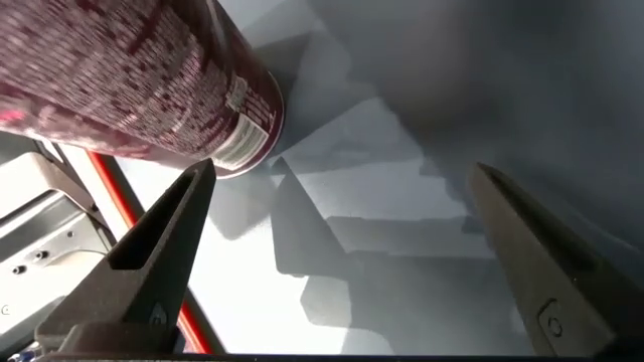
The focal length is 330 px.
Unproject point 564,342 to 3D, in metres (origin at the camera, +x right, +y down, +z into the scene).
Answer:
(0.056, 0.037, 0.074)

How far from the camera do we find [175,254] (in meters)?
0.087

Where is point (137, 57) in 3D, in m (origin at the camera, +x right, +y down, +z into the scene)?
(-0.046, -0.031, 0.082)

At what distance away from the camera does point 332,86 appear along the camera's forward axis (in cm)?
18.3

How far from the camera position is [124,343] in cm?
6.0

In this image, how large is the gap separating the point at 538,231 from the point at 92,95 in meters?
0.120

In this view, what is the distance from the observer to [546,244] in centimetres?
8.2

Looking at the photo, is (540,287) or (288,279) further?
(288,279)

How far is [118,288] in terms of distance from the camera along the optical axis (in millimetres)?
70

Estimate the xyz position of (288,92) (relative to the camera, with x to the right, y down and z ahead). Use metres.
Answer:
(-0.018, -0.050, 0.186)

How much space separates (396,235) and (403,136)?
2.06 inches

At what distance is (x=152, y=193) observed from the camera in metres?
0.186

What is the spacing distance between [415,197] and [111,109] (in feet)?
0.444

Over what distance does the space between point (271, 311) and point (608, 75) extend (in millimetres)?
209

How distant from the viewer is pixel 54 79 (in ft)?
0.235

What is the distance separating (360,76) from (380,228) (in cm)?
8.4

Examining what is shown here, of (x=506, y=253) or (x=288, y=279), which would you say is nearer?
(x=506, y=253)

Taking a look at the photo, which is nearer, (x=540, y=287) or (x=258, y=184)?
(x=540, y=287)

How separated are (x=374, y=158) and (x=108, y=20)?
13.0 centimetres

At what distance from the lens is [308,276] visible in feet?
0.558

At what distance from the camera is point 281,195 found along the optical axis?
0.178 meters
